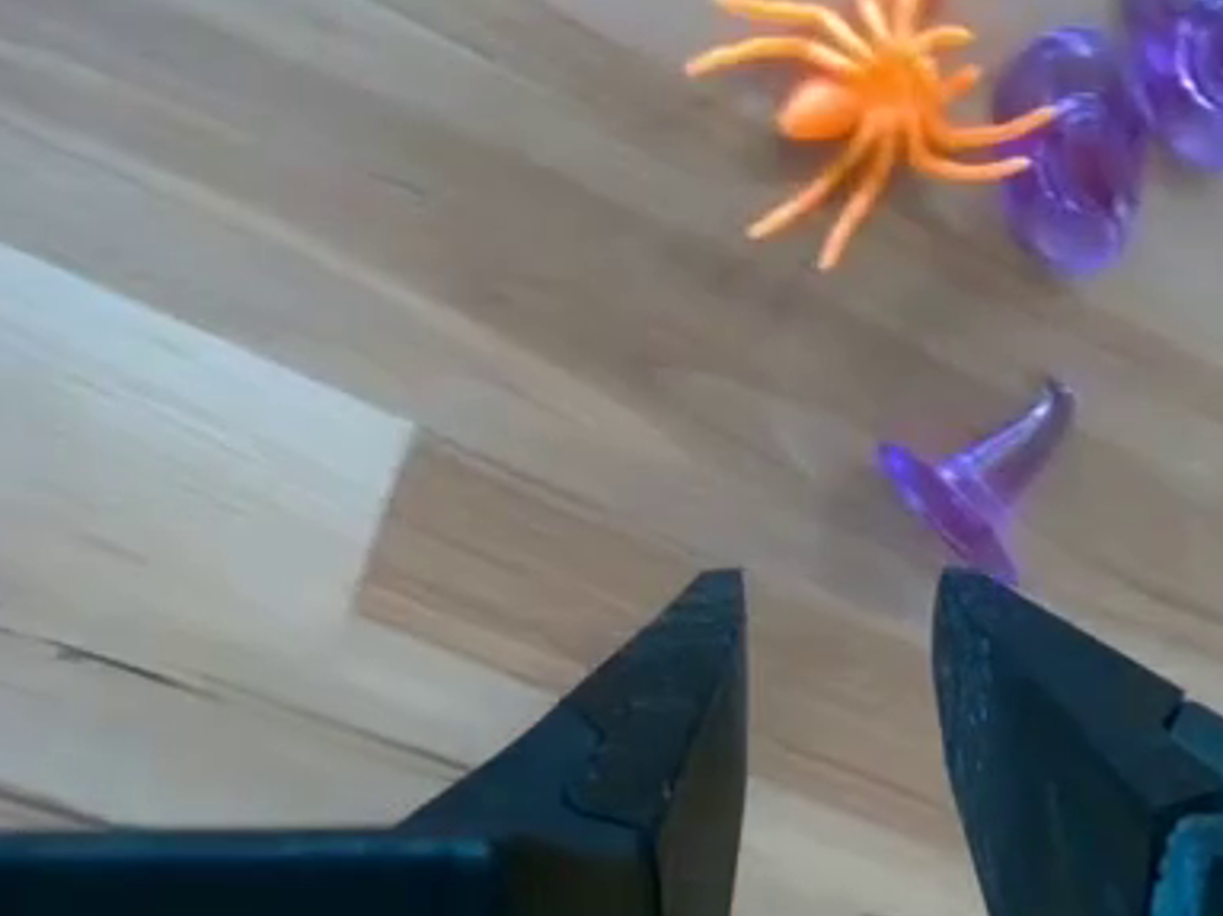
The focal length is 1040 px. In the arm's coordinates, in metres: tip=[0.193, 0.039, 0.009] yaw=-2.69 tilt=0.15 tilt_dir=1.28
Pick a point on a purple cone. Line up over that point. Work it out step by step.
Purple cone: pixel (972, 483)
Spot straight below the gripper: (861, 506)
Offset right in the image ≈ 0.013 m
Offset up in the image ≈ 0.004 m
Image right, in the arm's axes = (cos(yaw), sin(yaw)) = (cos(-2.69), sin(-2.69)) = (-0.900, -0.436)
Image up, in the arm's axes = (-sin(yaw), cos(yaw)) = (0.436, -0.900)
Move = offset right × image right + offset up × image up = 0.013 × (-0.900, -0.436) + 0.004 × (0.436, -0.900) = (-0.010, -0.009) m
Target = tip + move = (0.193, 0.039) + (-0.010, -0.009) = (0.183, 0.030) m
Length of the move = √((-0.010)² + (-0.009)²) = 0.013 m
Already lined up (within 0.02 m)? 0.013 < 0.02, so yes
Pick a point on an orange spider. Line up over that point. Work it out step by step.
Orange spider: pixel (870, 81)
Spot straight below the gripper: (861, 506)
Offset right in the image ≈ -0.001 m
Offset up in the image ≈ 0.051 m
Image right, in the arm's axes = (cos(yaw), sin(yaw)) = (cos(-2.69), sin(-2.69)) = (-0.900, -0.436)
Image up, in the arm's axes = (-sin(yaw), cos(yaw)) = (0.436, -0.900)
Move = offset right × image right + offset up × image up = -0.001 × (-0.900, -0.436) + 0.051 × (0.436, -0.900) = (0.023, -0.045) m
Target = tip + move = (0.193, 0.039) + (0.023, -0.045) = (0.216, -0.006) m
Length of the move = √(0.023² + (-0.045)²) = 0.051 m
Already lined up (within 0.02 m)? 0.051 ≥ 0.02, so no
